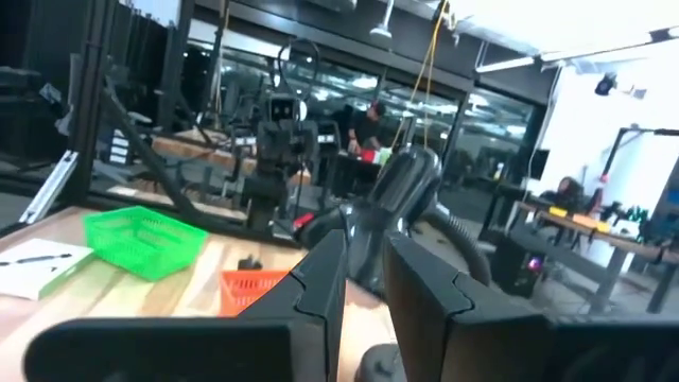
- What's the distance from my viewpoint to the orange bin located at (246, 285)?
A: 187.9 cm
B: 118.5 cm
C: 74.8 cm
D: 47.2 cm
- D
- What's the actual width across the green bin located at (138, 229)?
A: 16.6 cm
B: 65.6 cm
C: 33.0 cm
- A
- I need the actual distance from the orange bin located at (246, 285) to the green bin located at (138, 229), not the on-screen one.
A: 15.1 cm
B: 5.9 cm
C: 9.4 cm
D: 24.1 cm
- D
